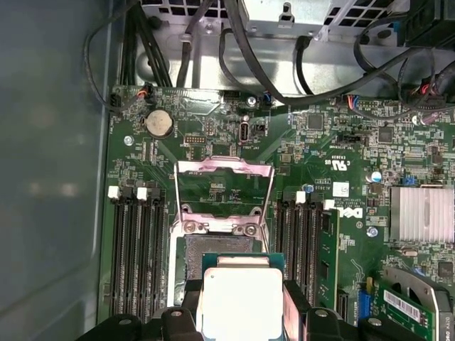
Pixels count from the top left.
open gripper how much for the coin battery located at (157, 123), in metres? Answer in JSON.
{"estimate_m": 0.021}
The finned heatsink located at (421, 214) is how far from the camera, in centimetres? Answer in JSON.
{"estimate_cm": 21.1}
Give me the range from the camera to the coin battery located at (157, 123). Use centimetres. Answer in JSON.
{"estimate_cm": 21.5}
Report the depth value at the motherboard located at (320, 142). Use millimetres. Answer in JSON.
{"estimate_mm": 225}
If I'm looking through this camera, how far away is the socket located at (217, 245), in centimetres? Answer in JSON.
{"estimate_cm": 21.2}
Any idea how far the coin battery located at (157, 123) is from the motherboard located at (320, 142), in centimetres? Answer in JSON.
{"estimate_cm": 12.9}
